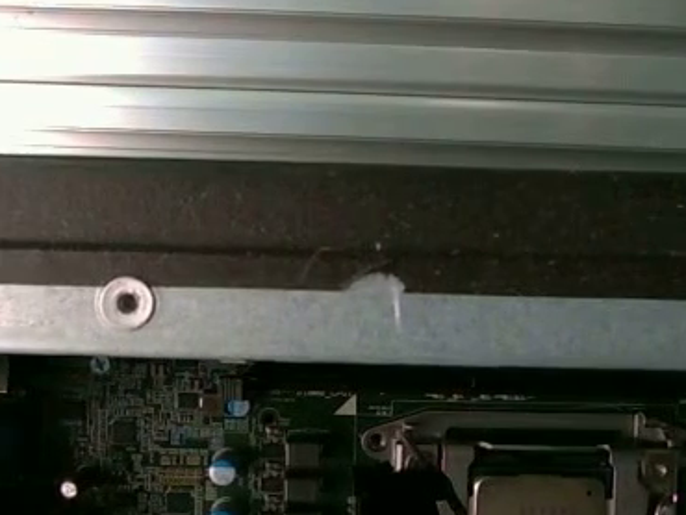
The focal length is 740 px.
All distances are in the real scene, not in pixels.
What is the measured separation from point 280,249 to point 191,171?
11 millimetres

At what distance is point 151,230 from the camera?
0.07 m

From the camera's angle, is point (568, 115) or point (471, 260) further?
point (568, 115)

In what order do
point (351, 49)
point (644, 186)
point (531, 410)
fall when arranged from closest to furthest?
point (644, 186), point (531, 410), point (351, 49)

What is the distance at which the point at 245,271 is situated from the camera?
0.07 meters

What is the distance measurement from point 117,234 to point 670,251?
0.05 meters

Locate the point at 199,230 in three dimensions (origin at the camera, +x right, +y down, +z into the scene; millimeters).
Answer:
(-13, -3, 67)

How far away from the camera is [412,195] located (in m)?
0.07

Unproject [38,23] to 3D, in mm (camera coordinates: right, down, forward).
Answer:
(-101, -77, 238)

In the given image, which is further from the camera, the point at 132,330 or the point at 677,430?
the point at 677,430

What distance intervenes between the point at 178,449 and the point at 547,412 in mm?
110

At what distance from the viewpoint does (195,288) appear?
68 mm

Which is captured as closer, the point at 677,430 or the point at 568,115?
the point at 677,430

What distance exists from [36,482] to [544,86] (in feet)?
0.66

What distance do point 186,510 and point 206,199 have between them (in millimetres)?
178

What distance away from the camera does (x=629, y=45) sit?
239 millimetres

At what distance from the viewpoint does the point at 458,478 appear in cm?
21.4

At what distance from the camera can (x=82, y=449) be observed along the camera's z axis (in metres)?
0.22

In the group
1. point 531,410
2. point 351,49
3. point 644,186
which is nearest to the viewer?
point 644,186

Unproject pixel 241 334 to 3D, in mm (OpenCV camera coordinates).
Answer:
(-9, 7, 69)

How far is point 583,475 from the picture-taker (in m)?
0.22

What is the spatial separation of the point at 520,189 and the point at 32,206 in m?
0.04

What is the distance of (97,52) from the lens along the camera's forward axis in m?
0.24
